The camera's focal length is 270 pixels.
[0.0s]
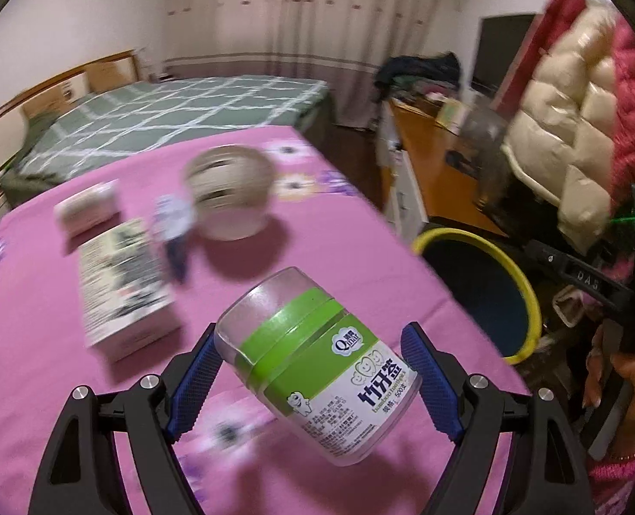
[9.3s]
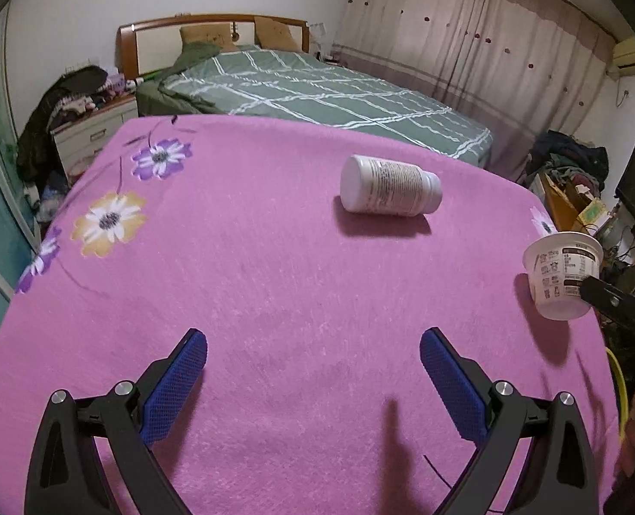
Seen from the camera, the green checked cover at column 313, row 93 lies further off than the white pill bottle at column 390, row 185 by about 94.2 cm.
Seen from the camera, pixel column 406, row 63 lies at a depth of 222.6 cm.
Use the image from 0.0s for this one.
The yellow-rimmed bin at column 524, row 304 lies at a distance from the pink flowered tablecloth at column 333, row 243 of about 33.1 cm.
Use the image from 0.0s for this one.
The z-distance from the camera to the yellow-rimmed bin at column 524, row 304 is 32.3 cm.
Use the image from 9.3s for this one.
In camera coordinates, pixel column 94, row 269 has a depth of 13.4 cm.
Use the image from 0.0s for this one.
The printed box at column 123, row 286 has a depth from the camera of 15.8 cm.
